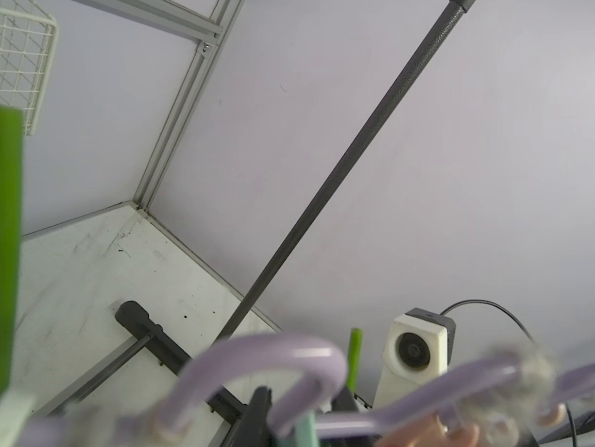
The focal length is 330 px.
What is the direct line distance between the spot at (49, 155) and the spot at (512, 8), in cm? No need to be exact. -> That's roughly 74 cm.
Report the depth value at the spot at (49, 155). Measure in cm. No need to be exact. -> 50 cm, roughly.
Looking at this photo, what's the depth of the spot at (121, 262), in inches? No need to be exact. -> 24 in, roughly.
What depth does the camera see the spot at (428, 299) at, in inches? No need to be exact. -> The spot at (428, 299) sits about 26 in away.
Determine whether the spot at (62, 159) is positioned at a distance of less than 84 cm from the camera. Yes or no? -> Yes.
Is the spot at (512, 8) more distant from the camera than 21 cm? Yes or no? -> Yes.
